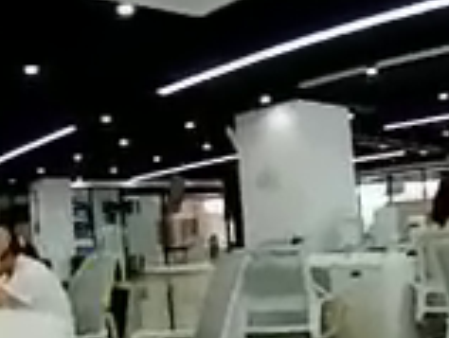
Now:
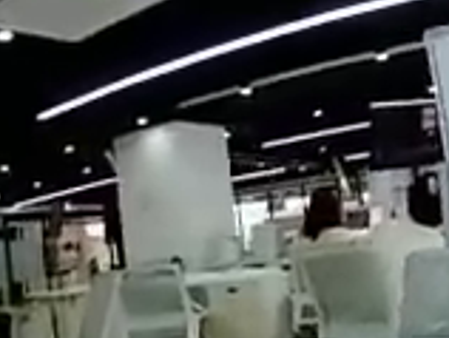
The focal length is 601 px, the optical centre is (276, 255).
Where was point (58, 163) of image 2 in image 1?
[178, 138]
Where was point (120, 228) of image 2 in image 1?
[240, 206]
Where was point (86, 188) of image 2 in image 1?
[206, 165]
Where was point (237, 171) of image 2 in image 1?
[359, 153]
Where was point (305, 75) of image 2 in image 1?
[431, 57]
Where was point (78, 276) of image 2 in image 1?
[196, 253]
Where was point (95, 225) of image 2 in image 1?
[214, 202]
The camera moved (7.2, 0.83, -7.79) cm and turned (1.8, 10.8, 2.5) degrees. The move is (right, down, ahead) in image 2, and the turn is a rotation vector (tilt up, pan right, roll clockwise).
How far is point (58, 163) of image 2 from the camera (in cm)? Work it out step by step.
Match in image 1: (178, 138)
Lens distortion: too large to triangulate
Depth by eye ≈ 528.4 cm
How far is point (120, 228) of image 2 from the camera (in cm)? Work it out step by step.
Match in image 1: (240, 206)
Lens distortion: small
With the camera's turn undone = (240, 206) rotated by (-1.8, -10.8, -2.5) degrees = (122, 228)
Shift in x = 122 - 120 = 2 px, too small to triangulate
Depth by eye ≈ 514.5 cm
